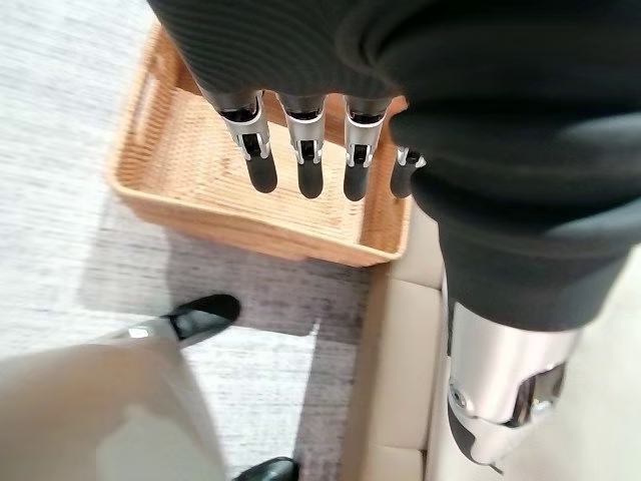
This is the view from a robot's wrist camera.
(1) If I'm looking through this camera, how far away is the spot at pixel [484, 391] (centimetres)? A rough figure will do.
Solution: about 7 cm
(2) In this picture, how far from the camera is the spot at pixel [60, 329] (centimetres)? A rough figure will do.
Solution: about 48 cm
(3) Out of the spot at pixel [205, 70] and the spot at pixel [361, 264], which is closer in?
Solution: the spot at pixel [205, 70]
